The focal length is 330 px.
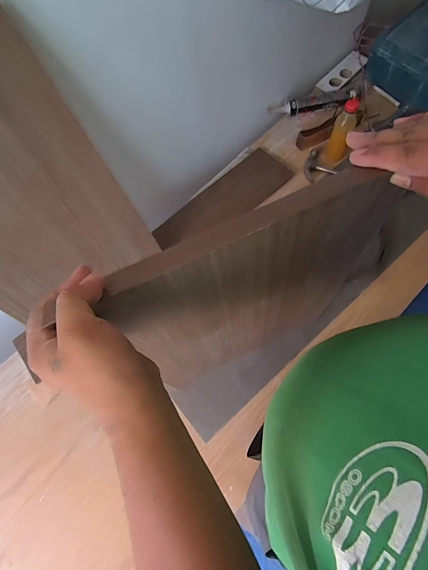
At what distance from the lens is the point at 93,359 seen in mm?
218

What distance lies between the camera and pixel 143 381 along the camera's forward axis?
0.796ft

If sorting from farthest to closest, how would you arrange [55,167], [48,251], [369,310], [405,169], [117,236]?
[369,310] → [117,236] → [48,251] → [55,167] → [405,169]

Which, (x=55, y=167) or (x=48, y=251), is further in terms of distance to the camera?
(x=48, y=251)

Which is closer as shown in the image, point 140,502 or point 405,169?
point 140,502

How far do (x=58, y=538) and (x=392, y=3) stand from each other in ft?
5.439

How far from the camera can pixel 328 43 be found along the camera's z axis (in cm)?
100.5

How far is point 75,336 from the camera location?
0.711ft

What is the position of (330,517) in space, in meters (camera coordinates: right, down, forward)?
(0.072, 0.144, 0.206)

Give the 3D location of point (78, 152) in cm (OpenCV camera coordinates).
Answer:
(-24.2, -23.7, 59.6)

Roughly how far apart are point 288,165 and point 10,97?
0.684 m

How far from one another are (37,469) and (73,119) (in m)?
0.702

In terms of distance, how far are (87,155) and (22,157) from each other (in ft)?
0.342

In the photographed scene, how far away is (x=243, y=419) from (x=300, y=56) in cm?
108.0

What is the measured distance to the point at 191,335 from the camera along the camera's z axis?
0.434 m

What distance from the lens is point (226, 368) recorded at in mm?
746

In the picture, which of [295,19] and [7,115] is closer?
[7,115]

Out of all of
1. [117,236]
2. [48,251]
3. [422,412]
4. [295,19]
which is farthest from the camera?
[295,19]

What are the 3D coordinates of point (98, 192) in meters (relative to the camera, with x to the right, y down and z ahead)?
(-0.230, -0.185, 0.662)

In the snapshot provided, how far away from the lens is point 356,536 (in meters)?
0.180

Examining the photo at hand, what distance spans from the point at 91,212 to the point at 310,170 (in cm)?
59.4

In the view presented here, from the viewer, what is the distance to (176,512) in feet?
0.751

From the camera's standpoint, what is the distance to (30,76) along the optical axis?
49.7cm
